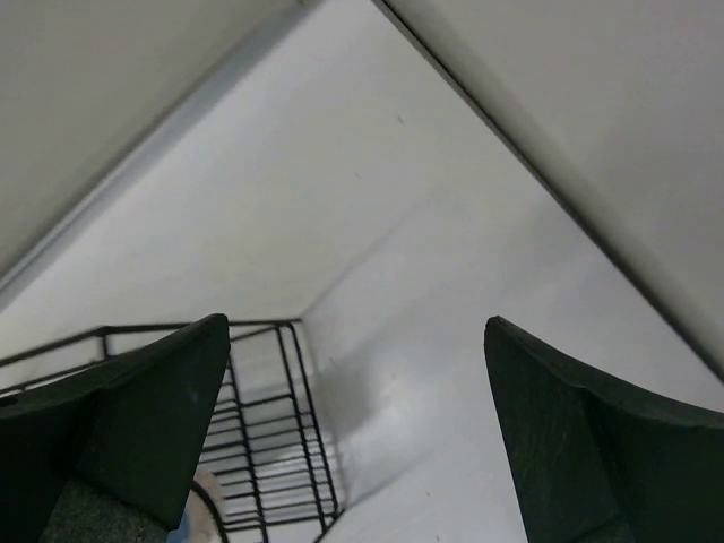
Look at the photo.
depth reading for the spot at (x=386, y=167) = 45.9 cm
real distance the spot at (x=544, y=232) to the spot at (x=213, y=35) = 42.0 cm
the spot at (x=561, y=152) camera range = 37.8 cm
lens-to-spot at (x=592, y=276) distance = 39.6 cm
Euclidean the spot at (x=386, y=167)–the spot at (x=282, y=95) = 15.4 cm
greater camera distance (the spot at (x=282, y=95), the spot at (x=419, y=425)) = the spot at (x=282, y=95)
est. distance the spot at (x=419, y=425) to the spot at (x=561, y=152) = 28.1 cm
